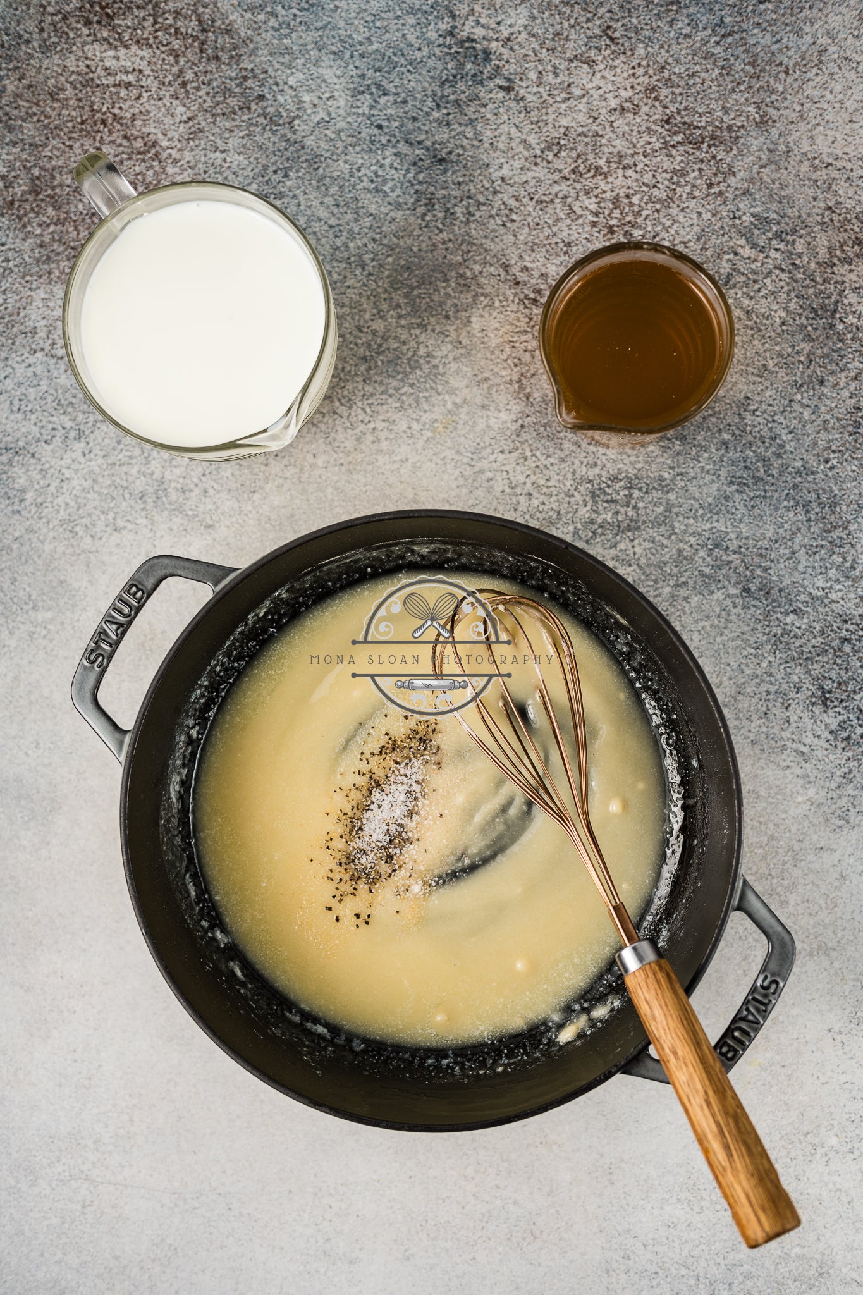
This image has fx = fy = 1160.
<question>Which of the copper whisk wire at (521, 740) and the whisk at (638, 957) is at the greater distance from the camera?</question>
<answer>Farther: the copper whisk wire</answer>
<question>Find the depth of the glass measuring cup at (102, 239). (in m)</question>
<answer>Estimated at 0.483 m.</answer>
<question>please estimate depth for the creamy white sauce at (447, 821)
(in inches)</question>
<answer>It's roughly 20.5 in from the lens.</answer>
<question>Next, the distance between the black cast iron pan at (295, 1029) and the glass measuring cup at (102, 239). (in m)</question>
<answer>Roughly 0.354 m.</answer>
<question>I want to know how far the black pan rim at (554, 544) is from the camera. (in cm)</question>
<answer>Depth: 46.6 cm.</answer>
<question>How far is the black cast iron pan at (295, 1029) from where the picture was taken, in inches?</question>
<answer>Its depth is about 20.9 in.</answer>
